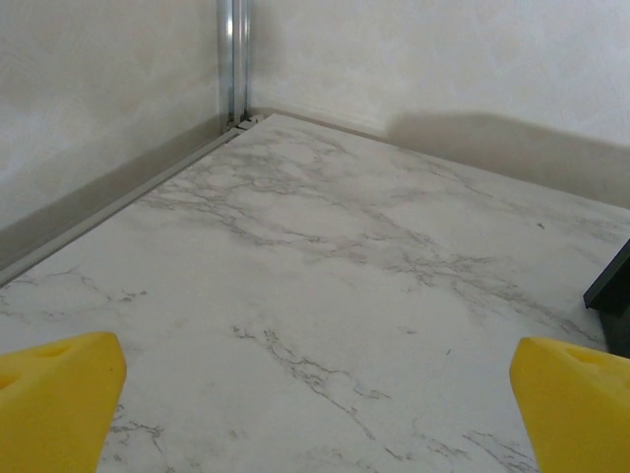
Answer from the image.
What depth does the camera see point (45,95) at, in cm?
30.0cm
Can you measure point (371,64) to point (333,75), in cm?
5.1cm
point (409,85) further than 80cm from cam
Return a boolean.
False
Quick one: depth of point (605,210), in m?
0.404m
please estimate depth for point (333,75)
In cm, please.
47.7cm
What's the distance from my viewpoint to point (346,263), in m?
0.291m
